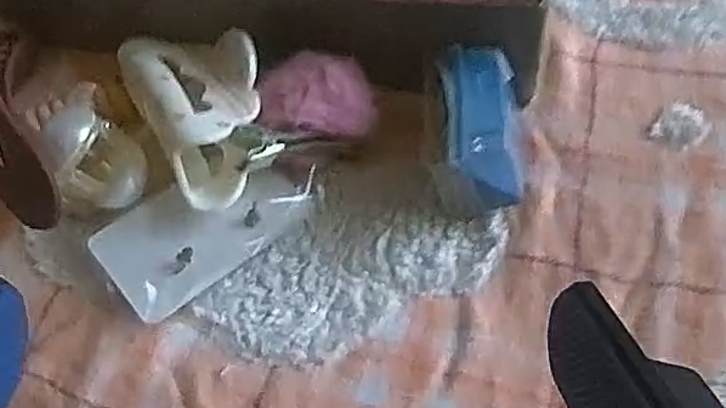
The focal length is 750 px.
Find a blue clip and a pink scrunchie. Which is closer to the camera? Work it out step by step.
Blue clip: at (476, 123), depth ~ 20.9 cm
Pink scrunchie: at (317, 86), depth ~ 23.1 cm
Depths: 20.9 < 23.1
Answer: blue clip
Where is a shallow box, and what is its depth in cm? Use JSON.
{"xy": [197, 13], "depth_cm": 25.6}
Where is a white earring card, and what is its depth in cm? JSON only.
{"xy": [191, 256], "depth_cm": 22.1}
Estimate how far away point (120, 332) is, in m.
0.21
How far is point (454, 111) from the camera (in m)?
0.21
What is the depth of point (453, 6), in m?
0.22
